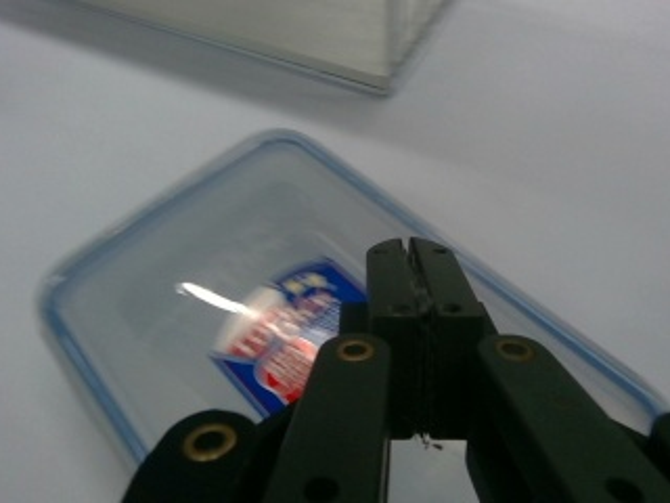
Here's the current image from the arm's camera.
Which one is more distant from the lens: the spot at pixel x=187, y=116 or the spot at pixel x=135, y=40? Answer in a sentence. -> Given the spot at pixel x=187, y=116 and the spot at pixel x=135, y=40, the farther one from the lens is the spot at pixel x=135, y=40.
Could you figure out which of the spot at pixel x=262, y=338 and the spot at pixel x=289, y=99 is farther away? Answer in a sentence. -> Depth comparison of the spot at pixel x=262, y=338 and the spot at pixel x=289, y=99: the farther is the spot at pixel x=289, y=99.
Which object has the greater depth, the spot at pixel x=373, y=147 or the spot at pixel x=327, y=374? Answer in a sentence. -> Comparing how far the spot at pixel x=373, y=147 and the spot at pixel x=327, y=374 are from the camera, the farther is the spot at pixel x=373, y=147.
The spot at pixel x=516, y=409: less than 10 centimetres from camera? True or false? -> true
